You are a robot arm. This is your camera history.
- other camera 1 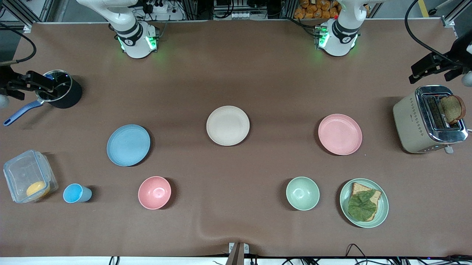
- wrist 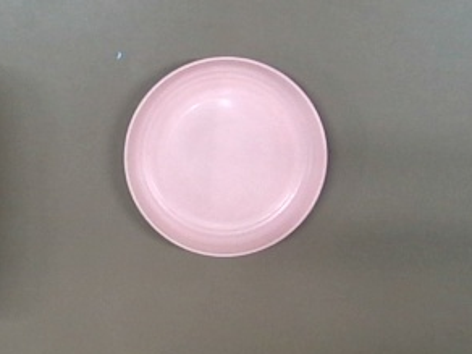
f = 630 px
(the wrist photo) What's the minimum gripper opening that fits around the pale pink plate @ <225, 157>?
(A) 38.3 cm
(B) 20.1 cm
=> B
